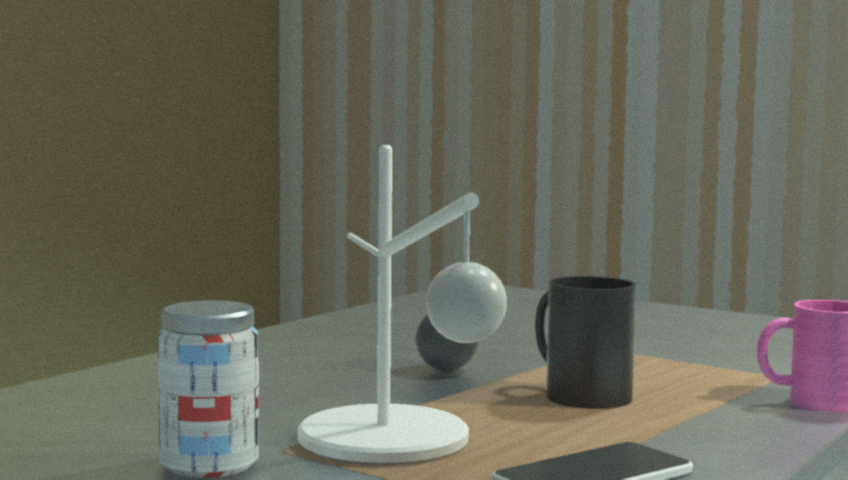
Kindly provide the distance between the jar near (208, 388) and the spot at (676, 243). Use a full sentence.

The jar near (208, 388) and the spot at (676, 243) sit about 3680 mm from each other.

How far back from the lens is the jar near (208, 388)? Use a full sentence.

The jar near (208, 388) lies at roughly 927 mm from the camera.

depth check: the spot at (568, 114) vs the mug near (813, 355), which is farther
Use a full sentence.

Comparing the mug near (813, 355) and the spot at (568, 114), the more distant object is the spot at (568, 114).

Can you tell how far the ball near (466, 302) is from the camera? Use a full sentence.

Seen from the camera, the ball near (466, 302) lies at a depth of 841 mm.

